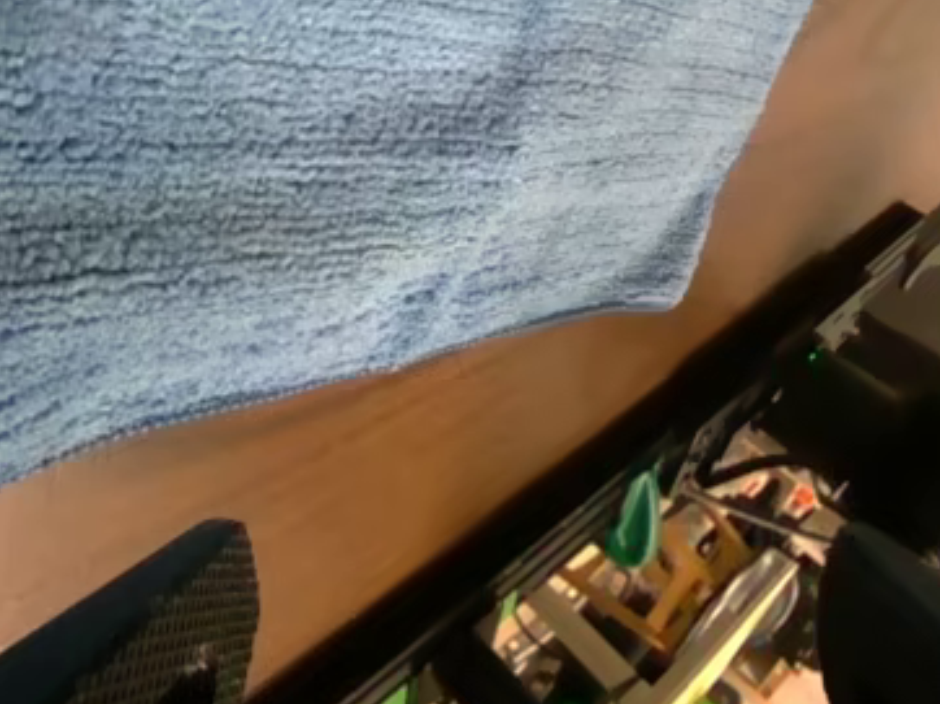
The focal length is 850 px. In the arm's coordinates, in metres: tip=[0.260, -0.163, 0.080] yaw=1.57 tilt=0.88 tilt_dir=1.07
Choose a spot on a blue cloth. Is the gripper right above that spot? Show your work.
Blue cloth: pixel (224, 100)
Going straight down, the gripper lands at: (116, 180)
Offset right in the image ≈ 0.022 m
Offset up in the image ≈ 0.004 m
Image right, in the arm's axes = (cos(yaw), sin(yaw)) = (cos(1.57), sin(1.57)) = (0.001, 1.000)
Image up, in the arm's axes = (-sin(yaw), cos(yaw)) = (-1.000, 0.001)
Move = offset right × image right + offset up × image up = 0.022 × (0.001, 1.000) + 0.004 × (-1.000, 0.001) = (-0.004, 0.022) m
Target = tip + move = (0.260, -0.163) + (-0.004, 0.022) = (0.256, -0.141) m
Distance to move = √((-0.004)² + 0.022²) = 0.022 m
Lined up (within 0.02 m)? 0.022 ≥ 0.02, so no
